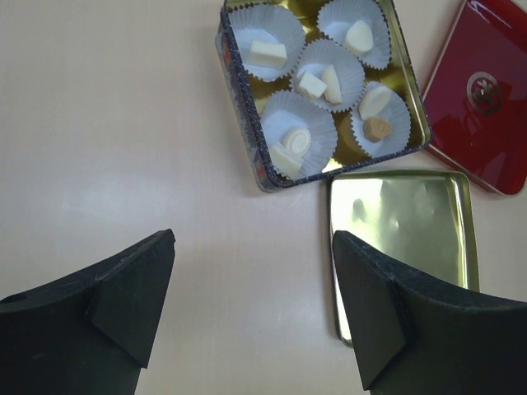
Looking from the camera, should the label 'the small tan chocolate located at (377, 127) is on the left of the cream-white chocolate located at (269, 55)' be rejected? yes
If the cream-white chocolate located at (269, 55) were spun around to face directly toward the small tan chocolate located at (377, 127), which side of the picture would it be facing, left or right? right
